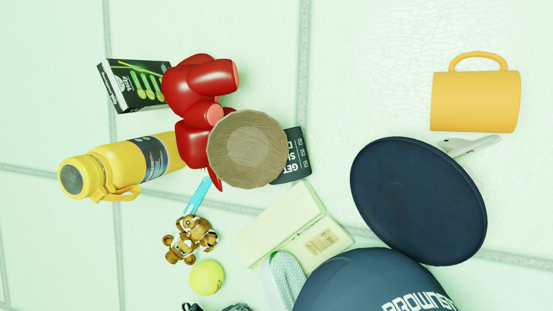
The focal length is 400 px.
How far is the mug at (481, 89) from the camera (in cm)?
51.1
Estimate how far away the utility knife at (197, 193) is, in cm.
74.1
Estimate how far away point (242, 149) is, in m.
0.560
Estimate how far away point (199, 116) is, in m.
0.583
